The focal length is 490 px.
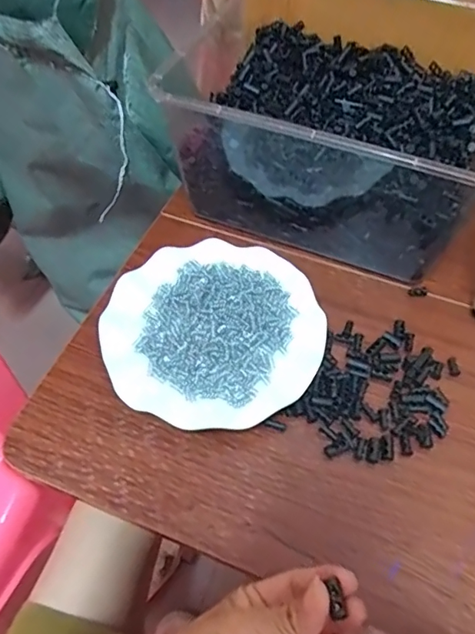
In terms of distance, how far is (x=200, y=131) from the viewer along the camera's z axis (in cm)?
46.8

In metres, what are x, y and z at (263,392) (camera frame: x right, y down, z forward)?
(0.020, 0.060, 0.389)

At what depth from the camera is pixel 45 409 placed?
0.393m

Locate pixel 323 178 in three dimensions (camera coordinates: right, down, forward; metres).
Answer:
(0.082, -0.132, 0.471)

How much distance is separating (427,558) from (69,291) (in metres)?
0.682

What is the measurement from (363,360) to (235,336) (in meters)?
0.111

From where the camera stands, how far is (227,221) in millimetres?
514

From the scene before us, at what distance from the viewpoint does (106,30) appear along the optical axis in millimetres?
573

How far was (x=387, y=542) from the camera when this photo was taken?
347 mm

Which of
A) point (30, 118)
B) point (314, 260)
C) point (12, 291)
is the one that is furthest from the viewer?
point (12, 291)

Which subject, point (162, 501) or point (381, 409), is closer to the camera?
point (162, 501)

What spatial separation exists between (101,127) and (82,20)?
0.715ft

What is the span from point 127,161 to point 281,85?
183mm

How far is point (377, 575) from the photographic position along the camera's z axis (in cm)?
33.5

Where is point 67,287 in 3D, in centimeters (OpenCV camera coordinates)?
(-28.7, -5.0, 83.5)

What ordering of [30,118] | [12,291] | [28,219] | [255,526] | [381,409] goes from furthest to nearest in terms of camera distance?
[12,291] → [28,219] → [30,118] → [381,409] → [255,526]

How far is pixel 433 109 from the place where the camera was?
0.530m

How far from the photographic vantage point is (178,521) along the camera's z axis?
1.149 feet

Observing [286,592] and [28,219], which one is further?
[28,219]

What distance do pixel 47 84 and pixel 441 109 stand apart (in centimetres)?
41.3

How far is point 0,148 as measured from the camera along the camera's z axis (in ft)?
2.260
